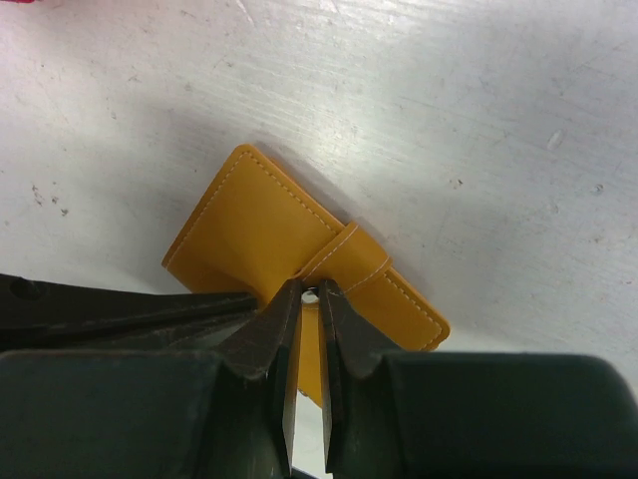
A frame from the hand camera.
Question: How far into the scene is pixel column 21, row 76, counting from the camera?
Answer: 6.7 in

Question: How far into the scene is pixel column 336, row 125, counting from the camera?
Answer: 5.5 in

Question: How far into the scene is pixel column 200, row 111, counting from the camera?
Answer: 6.0 in

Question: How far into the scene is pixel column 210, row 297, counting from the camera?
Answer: 5.8 in

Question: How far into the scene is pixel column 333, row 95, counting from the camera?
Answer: 5.3 in

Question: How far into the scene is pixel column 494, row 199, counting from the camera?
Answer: 5.3 in

